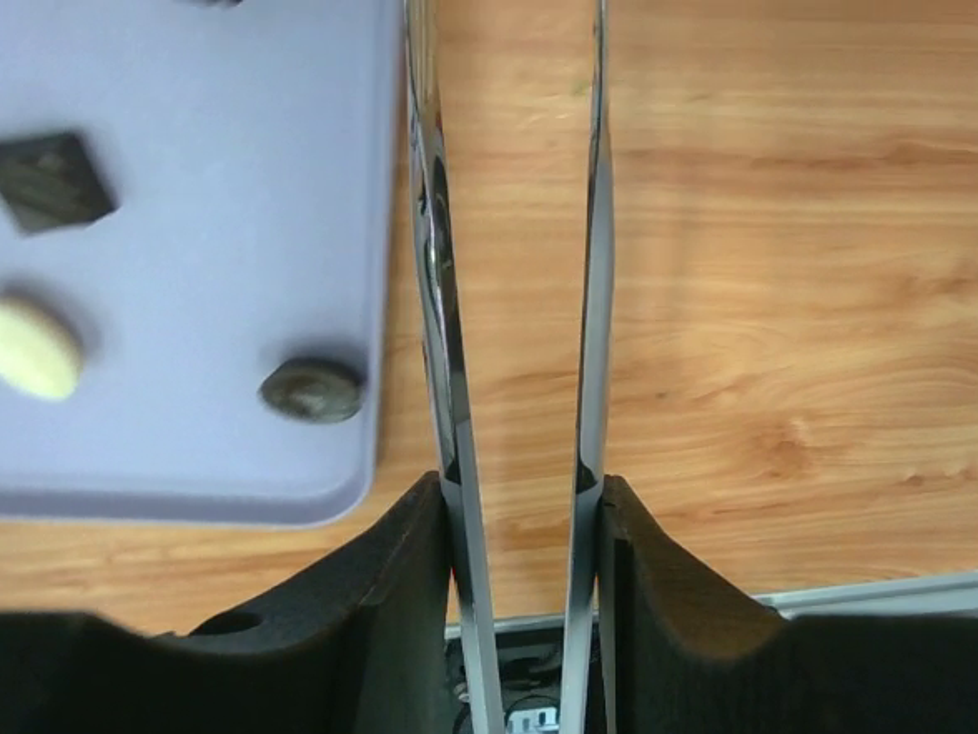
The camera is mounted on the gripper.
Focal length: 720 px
### To move the tray located at (227,100) onto the spot where the round dark chocolate located at (310,390) is, which way and how far in camera left/right, up/down and forward/back? Use m. Use signs: + is right and up and forward.
+0.009, -0.088, +0.048

### Is the round dark chocolate located at (310,390) broader than 0.05 metres? Answer yes or no.
No.

